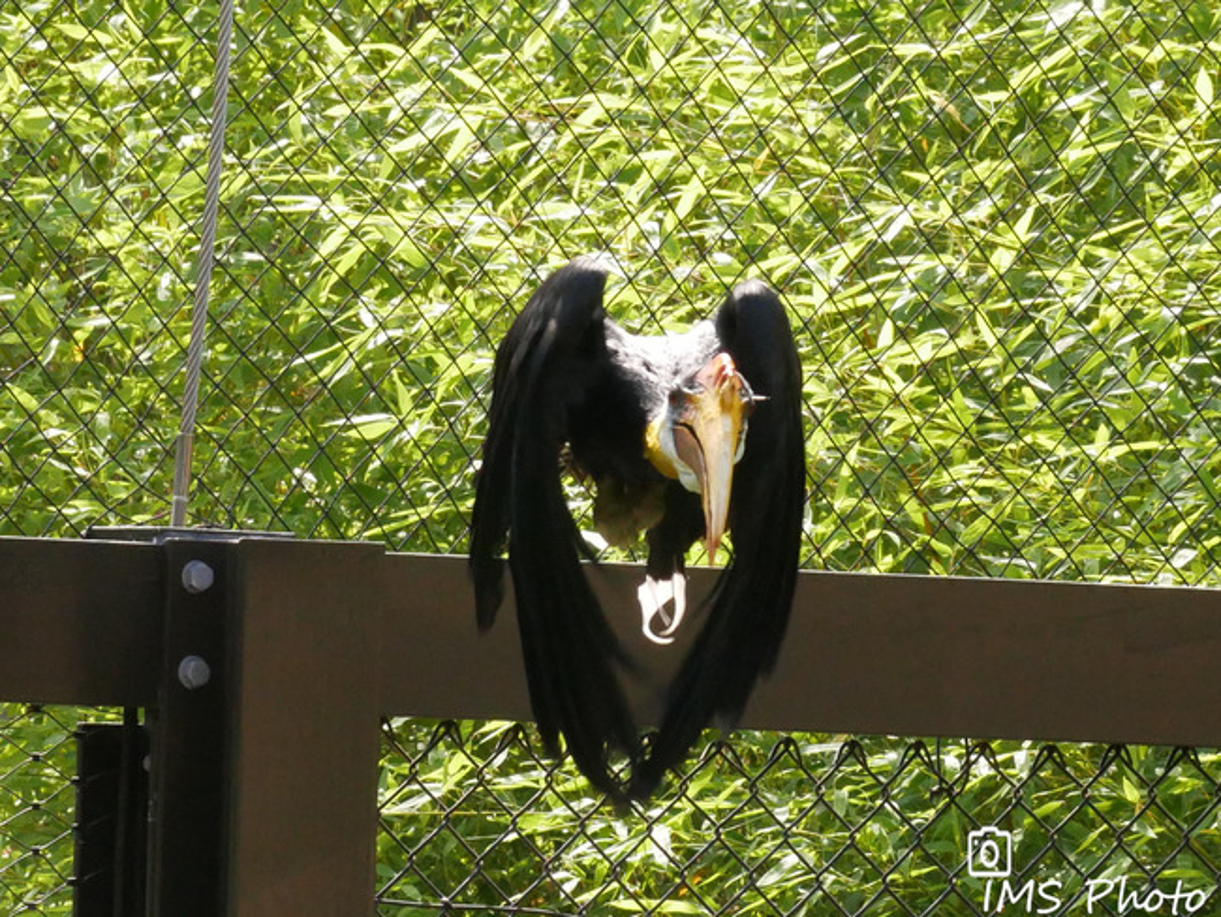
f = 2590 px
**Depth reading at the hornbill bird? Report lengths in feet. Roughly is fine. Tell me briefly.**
Relative to the camera, the hornbill bird sits at a depth of 7ft.

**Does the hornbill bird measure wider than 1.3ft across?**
no

